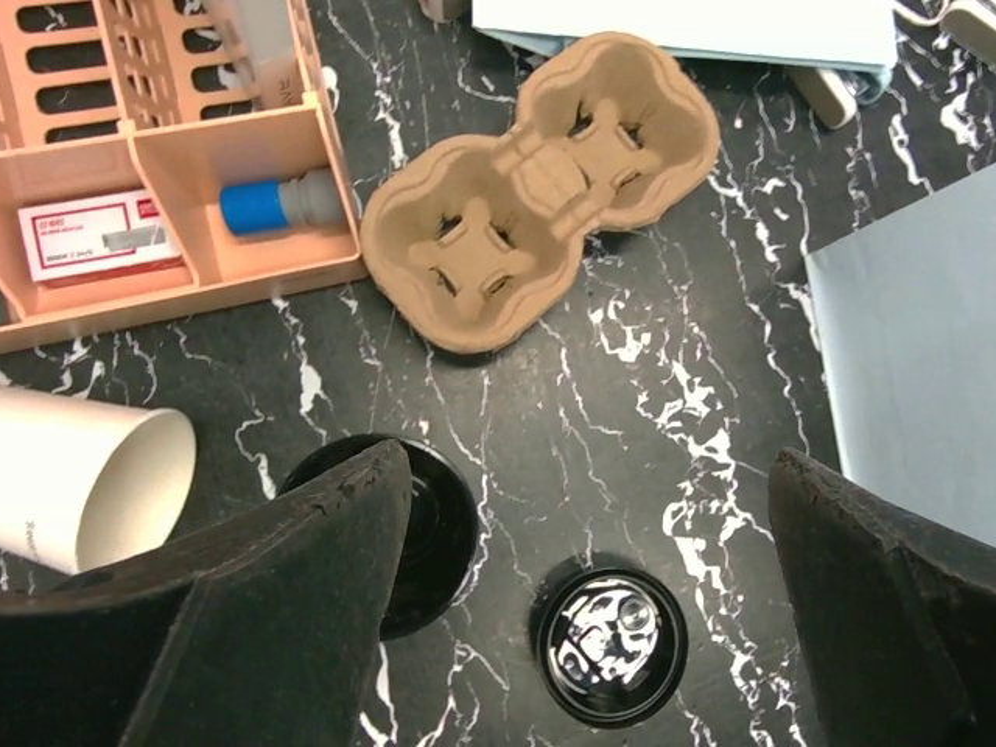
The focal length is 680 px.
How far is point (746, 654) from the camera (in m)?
0.422
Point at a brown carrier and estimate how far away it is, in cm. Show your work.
Position in the image: (542, 195)
Edges: (395, 306), (681, 68)
Span in the image = √((681 - 395)² + (306 - 68)²) = 372 px
Physical span ≈ 21.6 cm
Distance from the camera = focal length · physical span / span in the image = 680 · 21.6 / 372 = 39.5 cm
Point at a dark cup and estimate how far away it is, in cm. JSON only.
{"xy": [425, 529], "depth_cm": 30.2}
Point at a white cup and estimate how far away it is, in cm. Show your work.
Position in the image: (67, 475)
Edges: (52, 566), (76, 398)
Span in the image = √((76 - 52)² + (566 - 398)²) = 170 px
Physical span ≈ 7.6 cm
Distance from the camera = focal length · physical span / span in the image = 680 · 7.6 / 170 = 30.4 cm
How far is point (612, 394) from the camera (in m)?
0.420
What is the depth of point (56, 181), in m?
0.317
